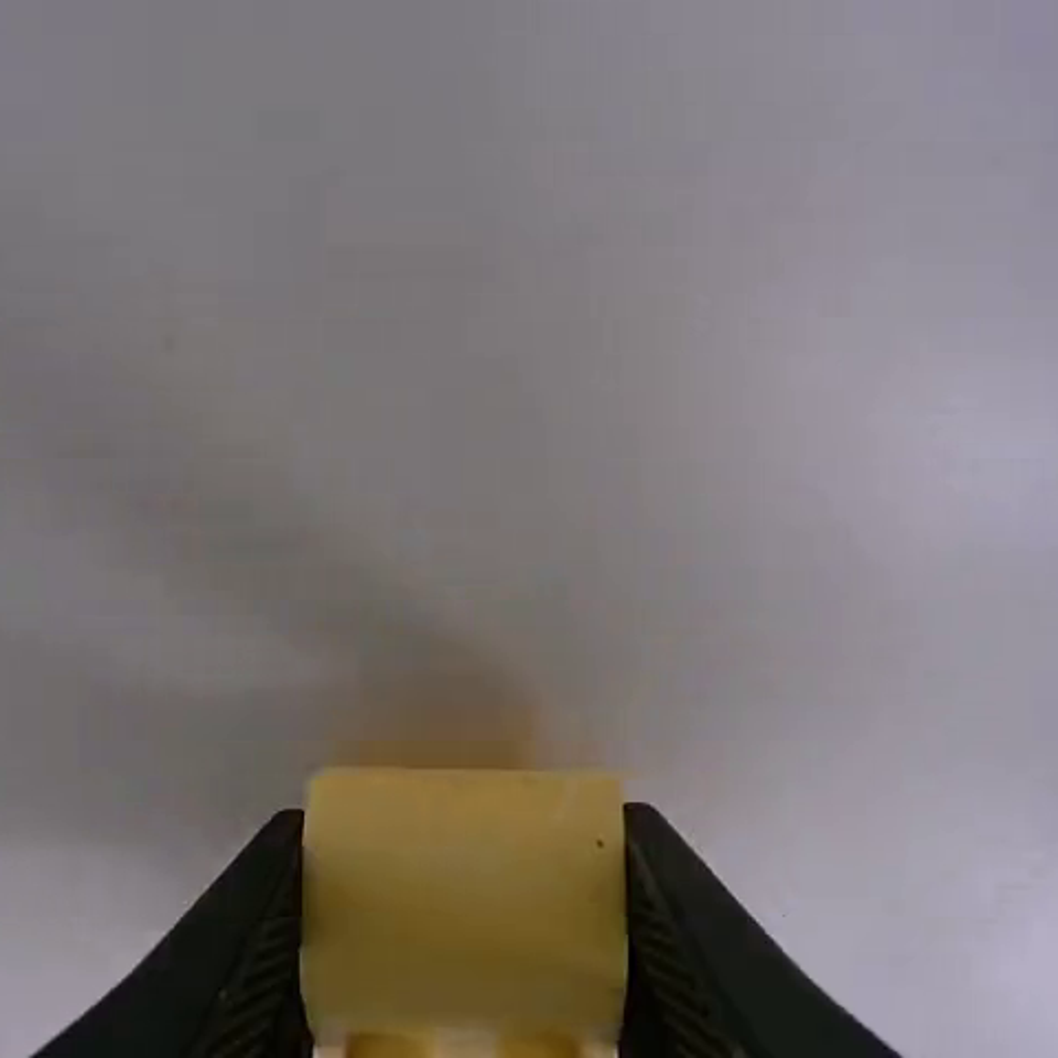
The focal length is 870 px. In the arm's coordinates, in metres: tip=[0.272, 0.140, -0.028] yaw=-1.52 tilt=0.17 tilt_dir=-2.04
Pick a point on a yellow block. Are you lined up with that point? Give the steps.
Yellow block: at (424, 942)
Going straight down, the gripper lands at: (453, 748)
Offset right in the picture ≈ -0.008 m
Offset up in the picture ≈ 0.020 m, ignoring height (the point only appears below the landing spot because of the viewpoint)
Picture right, in the arm's axes = (cos(yaw), sin(yaw)) = (cos(-1.52), sin(-1.52)) = (0.051, -0.999)
Picture up, in the arm's axes = (-sin(yaw), cos(yaw)) = (0.999, 0.051)
Move = offset right × picture right + offset up × picture up = -0.008 × (0.051, -0.999) + 0.020 × (0.999, 0.051) = (0.020, 0.009) m
Target = tip + move = (0.272, 0.140) + (0.020, 0.009) = (0.292, 0.149) m
Length of the move = √(0.020² + 0.009²) = 0.022 m
Lined up (within 0.02 m)? 0.022 ≥ 0.02, so no
